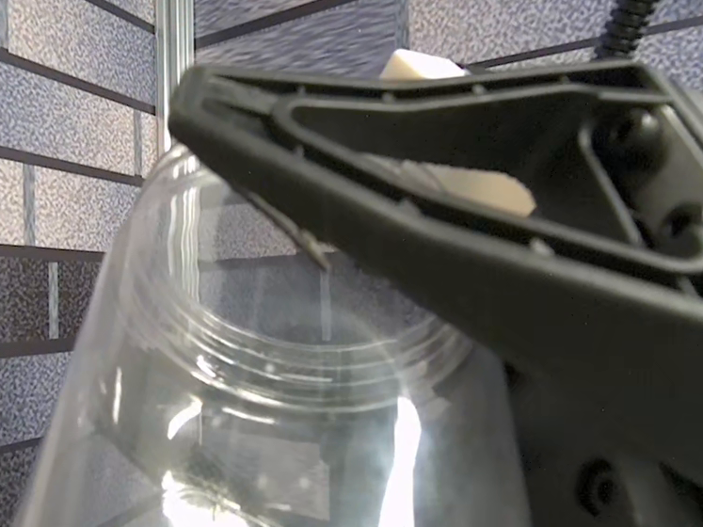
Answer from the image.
The surface at 1,308: less than 10 inches from camera? (yes/no) Answer: No.
The surface at 335,27: less than 60 inches from camera? (yes/no) Answer: Yes.
The surface at 634,140: less than 2 inches from camera? (yes/no) Answer: No.
The surface at 490,77: less than 2 inches from camera? (yes/no) Answer: No.
The surface at 462,32: less than 30 inches from camera? (yes/no) Answer: Yes.
The surface at 25,152: less than 10 inches from camera? (yes/no) Answer: No.
Any idea how far the surface at 1,308 is from the surface at 490,77, in inches? A rough figure will do. Say it as you would aloud. Answer: Twenty-one inches.
